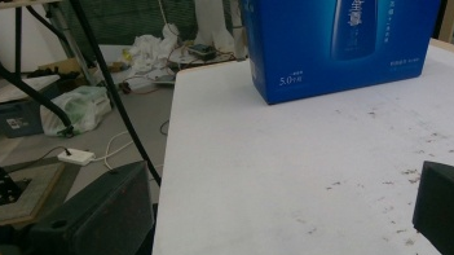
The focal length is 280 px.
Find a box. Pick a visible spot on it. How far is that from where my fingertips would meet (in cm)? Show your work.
Where the fingertips would meet: pixel (277, 171), depth ≈ 11.2 cm
Box: pixel (331, 45), depth ≈ 37.1 cm
Ahead = object depth − fingertip depth = 37.1 − 11.2 = 25.9 cm
Right of the fingertips ≈ 9.2 cm
Down from the fingertips ≈ -15.1 cm
Distance = √(ahead² + right² + down²) = √(25.9² + 9.2² + (-15.1)²) = 31.4 cm
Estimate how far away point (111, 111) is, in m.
2.20
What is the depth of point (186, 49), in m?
2.85
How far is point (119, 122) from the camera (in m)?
2.02
